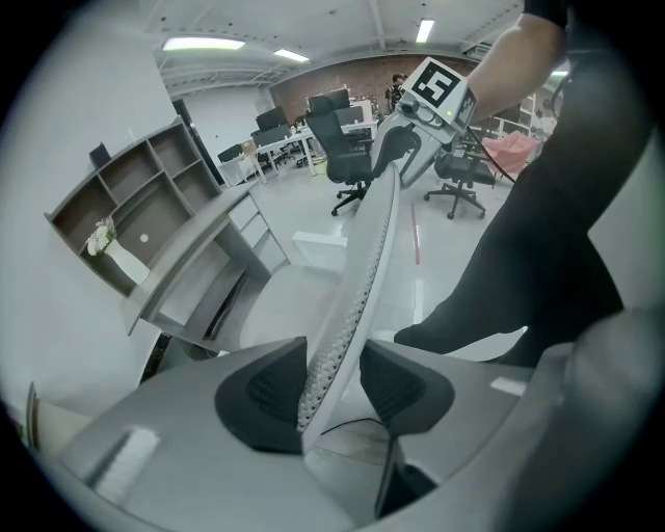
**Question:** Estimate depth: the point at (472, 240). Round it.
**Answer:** 1.13m

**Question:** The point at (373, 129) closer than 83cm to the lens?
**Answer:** No

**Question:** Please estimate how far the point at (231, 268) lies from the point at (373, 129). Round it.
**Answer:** 2.64m

